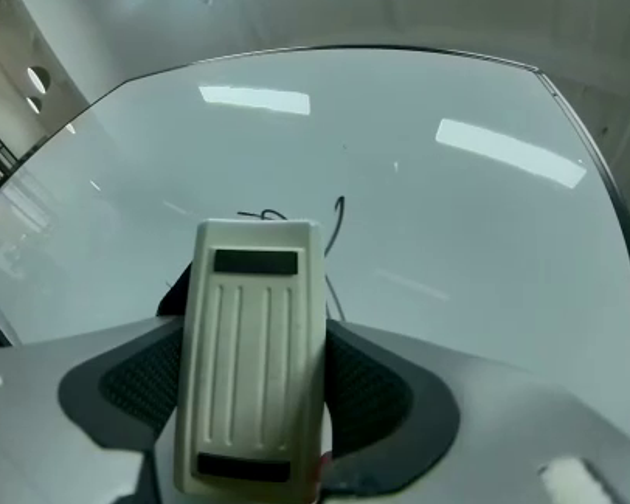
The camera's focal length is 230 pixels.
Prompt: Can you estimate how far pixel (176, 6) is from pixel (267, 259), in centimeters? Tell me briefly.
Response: In the real scene, pixel (267, 259) and pixel (176, 6) are separated by 224.2 cm, point to point.

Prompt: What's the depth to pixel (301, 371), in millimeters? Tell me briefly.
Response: The range from the camera to pixel (301, 371) is 95 mm.

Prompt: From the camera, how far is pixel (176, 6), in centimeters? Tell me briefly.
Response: Pixel (176, 6) is at a depth of 95.1 cm.

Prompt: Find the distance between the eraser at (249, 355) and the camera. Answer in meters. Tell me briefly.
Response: Seen from the camera, the eraser at (249, 355) lies at a depth of 0.093 m.

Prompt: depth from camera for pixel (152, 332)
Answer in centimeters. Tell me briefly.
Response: From the viewpoint of this photo, pixel (152, 332) is 7.8 cm away.

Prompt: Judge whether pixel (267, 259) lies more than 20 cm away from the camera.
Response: Nope.

